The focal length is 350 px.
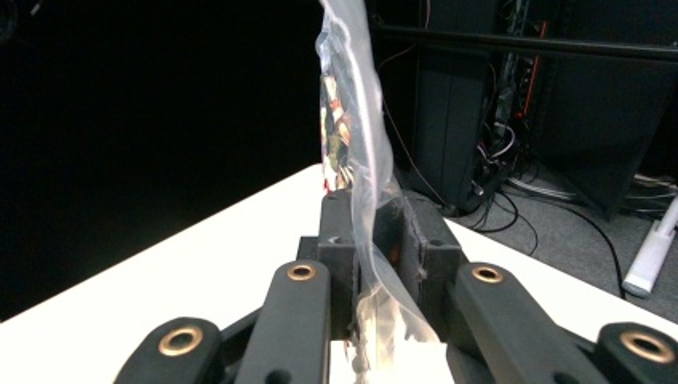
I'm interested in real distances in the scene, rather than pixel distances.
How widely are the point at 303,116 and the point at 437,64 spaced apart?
0.511 m

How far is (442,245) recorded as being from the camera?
74 millimetres

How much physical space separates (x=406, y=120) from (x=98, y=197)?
3.631 feet

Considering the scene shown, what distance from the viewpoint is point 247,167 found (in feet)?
3.760

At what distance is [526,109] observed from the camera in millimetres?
1578

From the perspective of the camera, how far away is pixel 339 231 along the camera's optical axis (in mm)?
81

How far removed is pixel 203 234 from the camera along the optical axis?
50.4 cm

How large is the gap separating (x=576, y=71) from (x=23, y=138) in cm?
174.7

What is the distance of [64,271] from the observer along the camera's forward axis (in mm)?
920

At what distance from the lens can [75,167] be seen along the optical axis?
0.857m

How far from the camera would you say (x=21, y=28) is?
0.722 metres

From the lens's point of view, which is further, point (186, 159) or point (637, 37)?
point (637, 37)

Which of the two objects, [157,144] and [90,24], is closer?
[90,24]

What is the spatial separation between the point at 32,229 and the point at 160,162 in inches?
13.04

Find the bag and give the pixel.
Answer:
(352,120)

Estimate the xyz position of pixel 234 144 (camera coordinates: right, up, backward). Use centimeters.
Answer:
(-32.7, 14.7, -109.0)

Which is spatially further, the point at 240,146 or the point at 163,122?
the point at 240,146

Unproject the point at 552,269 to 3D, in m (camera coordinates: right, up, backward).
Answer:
(0.247, -0.090, -0.399)
